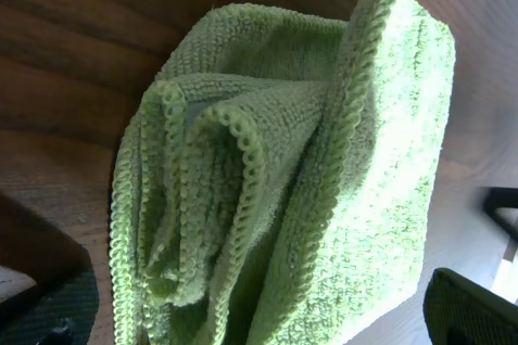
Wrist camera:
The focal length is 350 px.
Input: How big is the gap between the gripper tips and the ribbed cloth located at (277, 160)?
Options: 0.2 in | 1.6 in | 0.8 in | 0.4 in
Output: 1.6 in
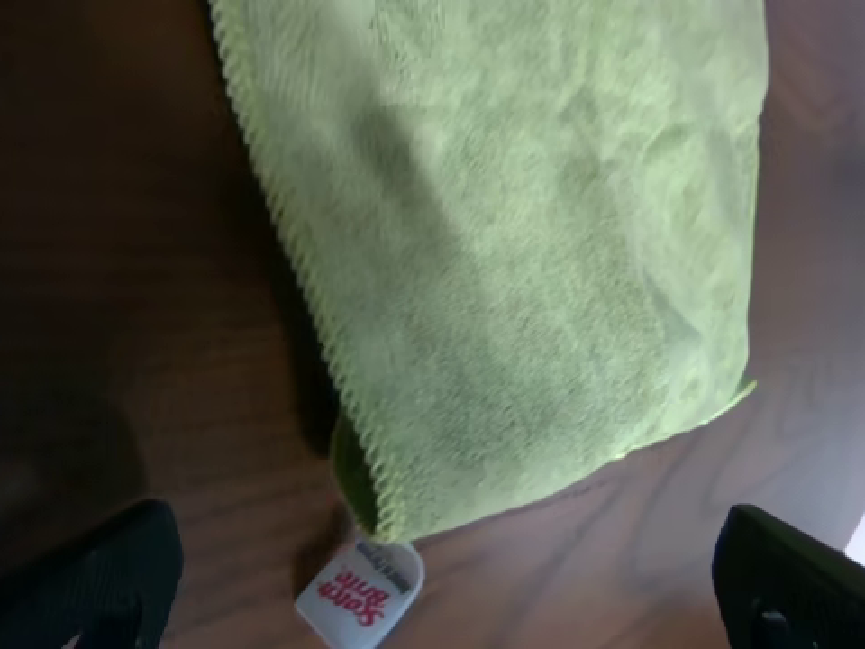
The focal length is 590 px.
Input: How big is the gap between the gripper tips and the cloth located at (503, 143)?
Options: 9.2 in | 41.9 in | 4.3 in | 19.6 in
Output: 4.3 in
